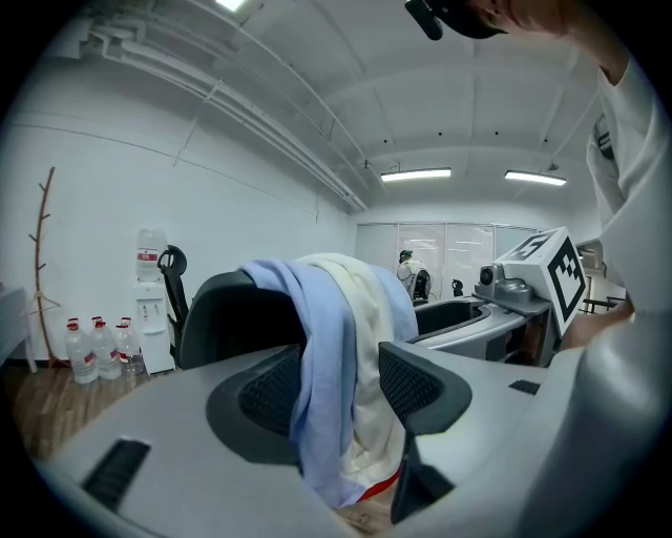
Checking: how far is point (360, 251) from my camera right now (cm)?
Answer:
396.3 cm
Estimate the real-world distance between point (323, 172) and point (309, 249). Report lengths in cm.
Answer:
138.6 cm
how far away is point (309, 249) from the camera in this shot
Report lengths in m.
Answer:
2.936 m
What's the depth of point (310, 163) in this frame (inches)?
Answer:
84.1 in
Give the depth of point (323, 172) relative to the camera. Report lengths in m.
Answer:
2.423 m
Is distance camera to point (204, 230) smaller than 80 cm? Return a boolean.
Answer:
false
